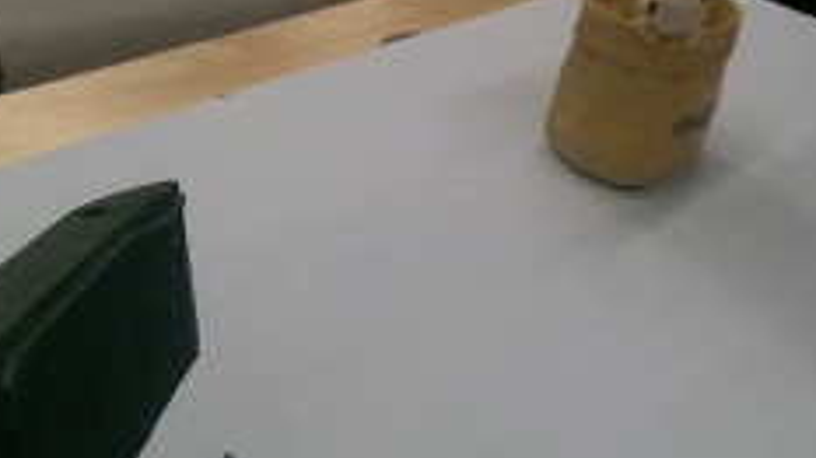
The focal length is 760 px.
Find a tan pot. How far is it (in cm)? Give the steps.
Location: (635, 99)
Endpoints: (568, 58), (715, 103)
Size in pixels = √((715 − 568)² + (103 − 58)²) = 154 px
Actual size ≈ 7.0 cm
Distance from the camera = focal length × actual size ÷ size in pixels = 760 × 7.0 ÷ 154 = 34.5 cm
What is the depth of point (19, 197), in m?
0.314
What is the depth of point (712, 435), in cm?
25.0
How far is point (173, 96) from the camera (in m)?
0.428
